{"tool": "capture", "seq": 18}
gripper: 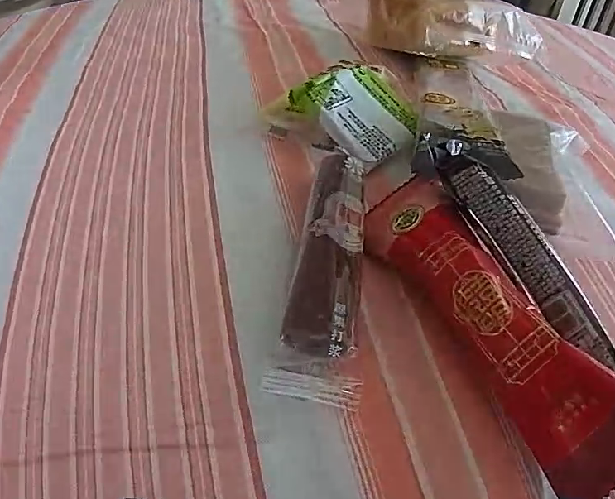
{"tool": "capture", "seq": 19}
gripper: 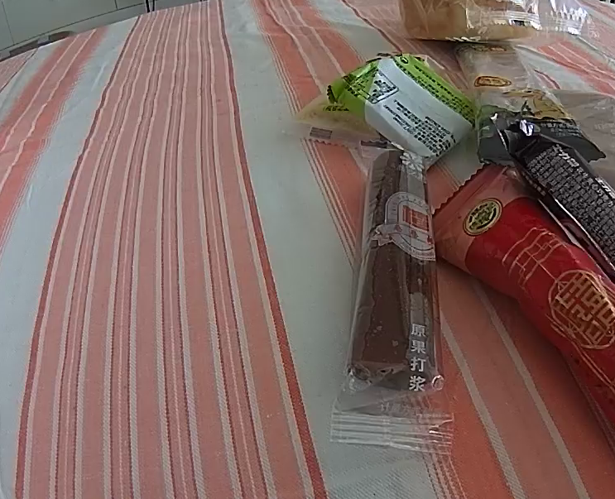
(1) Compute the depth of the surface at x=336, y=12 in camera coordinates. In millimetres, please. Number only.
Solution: 396
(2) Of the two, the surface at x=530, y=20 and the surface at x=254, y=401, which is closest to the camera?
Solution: surface at x=254, y=401
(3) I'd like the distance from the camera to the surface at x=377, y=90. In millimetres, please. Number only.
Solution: 211
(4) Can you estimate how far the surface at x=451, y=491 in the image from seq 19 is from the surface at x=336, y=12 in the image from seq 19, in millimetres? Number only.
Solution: 387
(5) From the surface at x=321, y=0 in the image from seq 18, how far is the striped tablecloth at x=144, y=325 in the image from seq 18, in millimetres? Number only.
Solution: 403
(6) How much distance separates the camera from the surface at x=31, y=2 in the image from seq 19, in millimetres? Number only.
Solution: 2152
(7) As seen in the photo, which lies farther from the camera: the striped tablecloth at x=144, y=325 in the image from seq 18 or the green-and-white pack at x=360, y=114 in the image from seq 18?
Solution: green-and-white pack
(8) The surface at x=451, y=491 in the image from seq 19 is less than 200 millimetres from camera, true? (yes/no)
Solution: Yes
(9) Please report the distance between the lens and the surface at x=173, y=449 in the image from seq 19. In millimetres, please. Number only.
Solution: 120
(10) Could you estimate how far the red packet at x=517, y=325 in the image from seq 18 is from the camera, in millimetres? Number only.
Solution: 141
